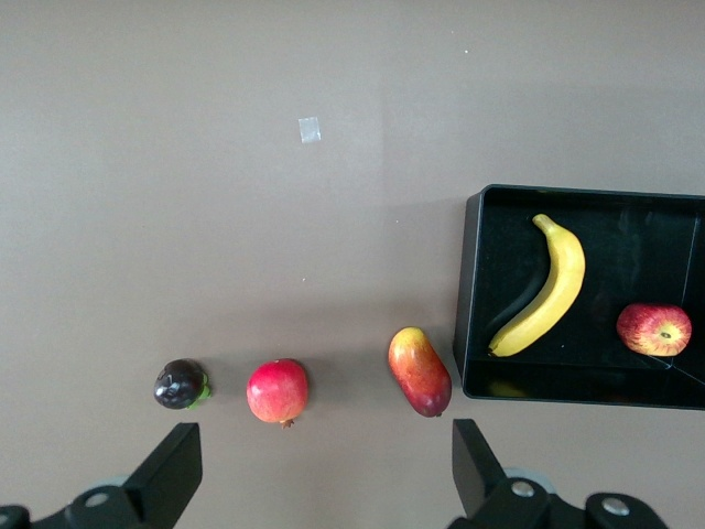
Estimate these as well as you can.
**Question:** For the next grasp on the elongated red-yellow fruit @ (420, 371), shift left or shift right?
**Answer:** right

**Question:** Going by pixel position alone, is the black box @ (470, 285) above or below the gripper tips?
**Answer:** above

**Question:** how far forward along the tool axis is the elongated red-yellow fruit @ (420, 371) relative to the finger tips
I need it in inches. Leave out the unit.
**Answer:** 14.1

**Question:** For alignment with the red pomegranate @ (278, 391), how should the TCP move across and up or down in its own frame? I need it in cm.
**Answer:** 8.5 to the left, 11.8 down

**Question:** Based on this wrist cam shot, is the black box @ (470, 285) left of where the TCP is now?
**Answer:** no

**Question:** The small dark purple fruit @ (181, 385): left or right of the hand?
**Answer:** left

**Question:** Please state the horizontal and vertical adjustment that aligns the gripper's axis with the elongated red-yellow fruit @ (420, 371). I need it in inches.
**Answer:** 3.5 to the right, 3.8 down

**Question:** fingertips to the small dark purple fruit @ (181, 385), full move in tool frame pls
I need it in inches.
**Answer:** 8.3 to the left, 4.6 down, 14.3 forward

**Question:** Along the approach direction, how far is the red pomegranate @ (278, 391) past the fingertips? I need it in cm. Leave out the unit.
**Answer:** 34.8

